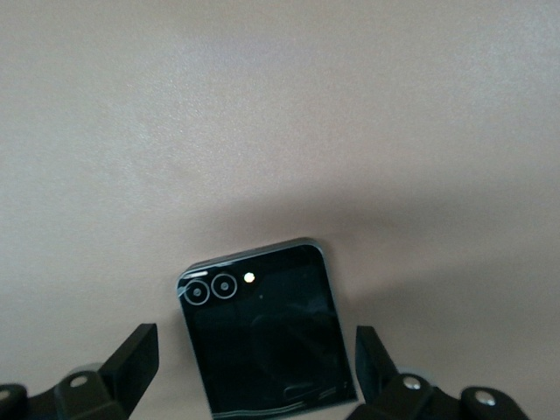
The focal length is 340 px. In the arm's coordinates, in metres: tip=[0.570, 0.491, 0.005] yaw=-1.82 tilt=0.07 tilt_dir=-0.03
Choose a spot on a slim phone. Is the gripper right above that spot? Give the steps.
Slim phone: pixel (259, 311)
Where the gripper would land: (260, 332)
Gap right in the picture ≈ -0.001 m
Gap up in the picture ≈ 0.010 m
Picture right, in the arm's axes = (cos(yaw), sin(yaw)) = (cos(-1.82), sin(-1.82)) = (-0.247, -0.969)
Picture up, in the arm's axes = (-sin(yaw), cos(yaw)) = (0.969, -0.247)
Move = gap right × picture right + gap up × picture up = -0.001 × (-0.247, -0.969) + 0.010 × (0.969, -0.247) = (0.010, -0.002) m
Target = tip + move = (0.570, 0.491) + (0.010, -0.002) = (0.580, 0.489) m
Distance to move = √(0.010² + (-0.002)²) = 0.010 m
Lined up (within 0.02 m)? 0.010 < 0.02, so yes
